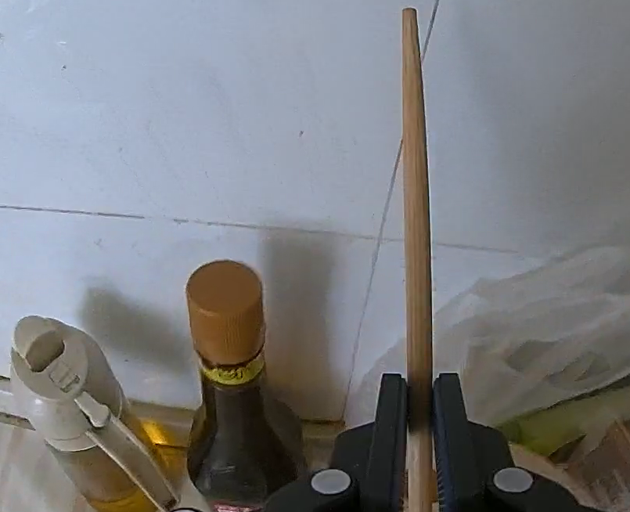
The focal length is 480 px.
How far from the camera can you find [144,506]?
0.974 ft

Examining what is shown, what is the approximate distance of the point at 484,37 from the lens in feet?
0.508

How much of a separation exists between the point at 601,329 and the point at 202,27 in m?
0.218

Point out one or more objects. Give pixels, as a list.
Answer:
- pale wooden chopstick [416,215]

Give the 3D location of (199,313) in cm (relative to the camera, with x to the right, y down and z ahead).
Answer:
(-4.6, 2.2, 18.3)

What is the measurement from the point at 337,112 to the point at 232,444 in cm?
17.2

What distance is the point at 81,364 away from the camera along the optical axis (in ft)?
0.745

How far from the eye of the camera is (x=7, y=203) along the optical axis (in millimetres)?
218

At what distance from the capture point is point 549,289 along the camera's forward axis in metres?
0.219

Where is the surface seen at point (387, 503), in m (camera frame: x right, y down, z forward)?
(0.011, 0.042, 0.073)

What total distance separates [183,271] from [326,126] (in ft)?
0.357

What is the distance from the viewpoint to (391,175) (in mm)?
199

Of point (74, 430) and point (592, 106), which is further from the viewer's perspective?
point (74, 430)

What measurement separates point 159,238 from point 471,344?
172 mm

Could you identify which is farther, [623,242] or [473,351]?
[473,351]

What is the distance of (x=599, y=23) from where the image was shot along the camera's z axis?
0.143 metres

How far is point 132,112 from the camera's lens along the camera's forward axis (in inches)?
7.27

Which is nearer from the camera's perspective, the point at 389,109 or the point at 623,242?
the point at 389,109
